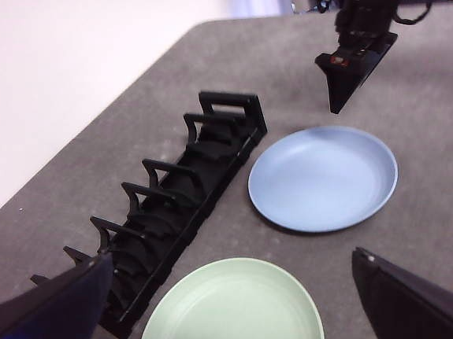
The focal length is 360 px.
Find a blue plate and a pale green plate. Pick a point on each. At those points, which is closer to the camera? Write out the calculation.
Blue plate: pixel (324, 178), depth: about 51.3 cm
Pale green plate: pixel (238, 318), depth: about 40.5 cm
Comparison: 40.5 < 51.3
Answer: pale green plate
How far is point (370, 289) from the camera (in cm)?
11.1
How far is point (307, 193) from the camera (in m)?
0.504
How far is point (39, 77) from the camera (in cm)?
70.7
